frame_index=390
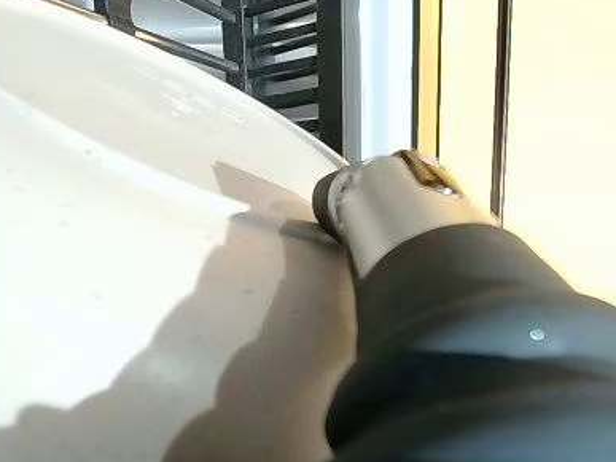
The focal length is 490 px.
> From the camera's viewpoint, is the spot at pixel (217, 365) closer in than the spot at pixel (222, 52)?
Yes.
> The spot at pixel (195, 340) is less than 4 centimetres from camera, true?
No.
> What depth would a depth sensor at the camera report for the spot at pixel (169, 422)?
6.5 centimetres.
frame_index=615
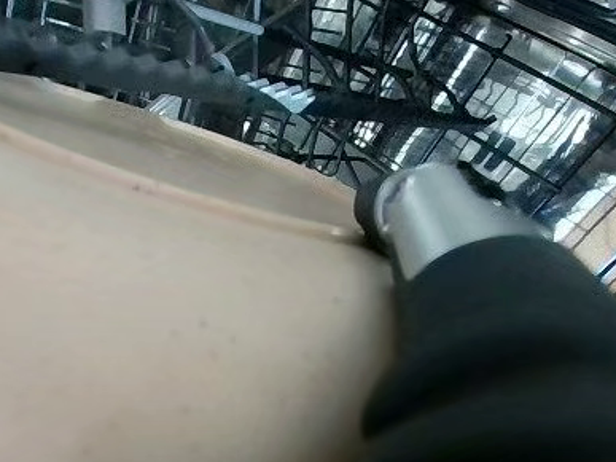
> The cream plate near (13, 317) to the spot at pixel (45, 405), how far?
1.3 centimetres.
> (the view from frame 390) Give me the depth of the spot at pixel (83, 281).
6.7 centimetres.
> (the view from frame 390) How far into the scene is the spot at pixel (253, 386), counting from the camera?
7.4 centimetres.
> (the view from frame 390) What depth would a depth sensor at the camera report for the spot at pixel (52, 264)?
6.6 centimetres.
